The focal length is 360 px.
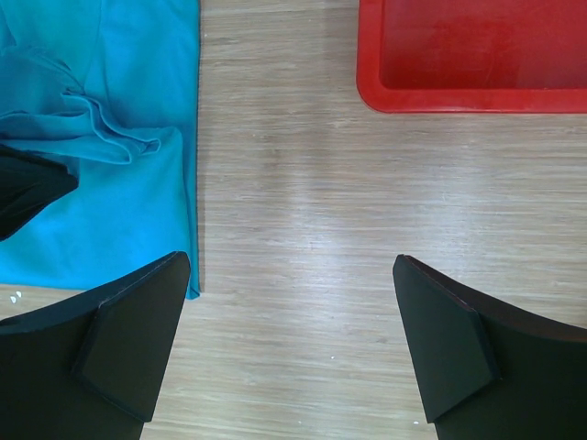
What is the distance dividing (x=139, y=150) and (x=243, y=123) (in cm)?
8.7

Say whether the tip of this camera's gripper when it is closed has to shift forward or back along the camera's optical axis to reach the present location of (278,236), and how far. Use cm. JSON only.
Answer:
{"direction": "forward", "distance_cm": 17.2}

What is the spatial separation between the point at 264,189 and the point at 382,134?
109 mm

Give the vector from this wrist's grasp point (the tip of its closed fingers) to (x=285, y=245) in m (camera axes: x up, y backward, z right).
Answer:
(-0.005, -0.173, -0.005)

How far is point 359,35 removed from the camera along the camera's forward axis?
20.8 cm

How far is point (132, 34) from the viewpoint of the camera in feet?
0.942

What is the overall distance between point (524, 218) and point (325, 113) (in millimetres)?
183

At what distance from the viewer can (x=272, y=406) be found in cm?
35.9

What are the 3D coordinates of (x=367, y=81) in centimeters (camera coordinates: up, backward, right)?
(8.2, -21.2, 4.3)

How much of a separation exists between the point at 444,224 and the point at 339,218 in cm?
8.7

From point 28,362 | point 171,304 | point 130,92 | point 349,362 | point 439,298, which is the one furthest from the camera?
point 349,362

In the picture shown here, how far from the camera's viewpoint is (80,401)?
77mm

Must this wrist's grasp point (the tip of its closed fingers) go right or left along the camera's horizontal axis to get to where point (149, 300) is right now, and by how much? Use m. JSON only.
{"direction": "left", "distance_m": 0.043}

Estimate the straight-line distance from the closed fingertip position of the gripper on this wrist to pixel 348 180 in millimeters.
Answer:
168

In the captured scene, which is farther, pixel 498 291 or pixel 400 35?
pixel 498 291

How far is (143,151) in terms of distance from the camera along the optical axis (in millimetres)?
280

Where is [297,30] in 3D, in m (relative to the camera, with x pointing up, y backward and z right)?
(0.150, -0.284, 0.002)

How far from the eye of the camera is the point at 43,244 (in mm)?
329

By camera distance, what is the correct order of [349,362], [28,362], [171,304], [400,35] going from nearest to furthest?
[28,362] < [171,304] < [400,35] < [349,362]

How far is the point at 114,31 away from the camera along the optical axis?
11.30 inches

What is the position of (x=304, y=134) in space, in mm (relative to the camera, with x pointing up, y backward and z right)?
(71, -300, 8)

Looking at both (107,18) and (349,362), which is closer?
(107,18)

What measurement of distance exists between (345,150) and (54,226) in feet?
0.889

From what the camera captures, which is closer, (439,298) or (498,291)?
(439,298)

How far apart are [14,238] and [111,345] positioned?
12.88 inches

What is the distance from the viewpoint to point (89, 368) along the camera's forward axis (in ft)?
0.261

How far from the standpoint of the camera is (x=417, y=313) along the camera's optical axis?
0.121 m
